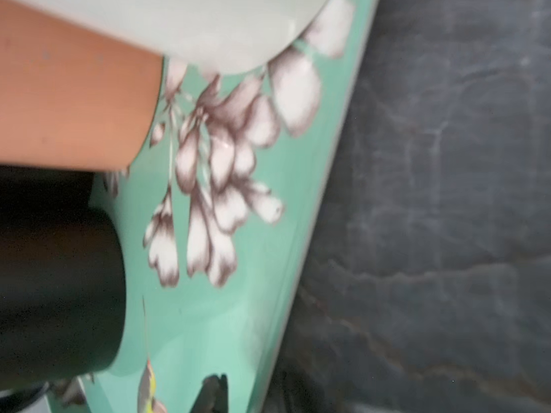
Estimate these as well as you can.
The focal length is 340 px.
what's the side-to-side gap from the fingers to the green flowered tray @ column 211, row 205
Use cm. Maybe 1.3 cm to the left.
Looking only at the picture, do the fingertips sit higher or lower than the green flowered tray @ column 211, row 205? In the picture, the fingertips appear lower than the green flowered tray @ column 211, row 205.
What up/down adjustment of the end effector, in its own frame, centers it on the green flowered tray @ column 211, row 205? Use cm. The gripper should go 3.2 cm up.
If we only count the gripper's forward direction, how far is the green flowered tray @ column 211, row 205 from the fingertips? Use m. About 0.044 m, forward only.
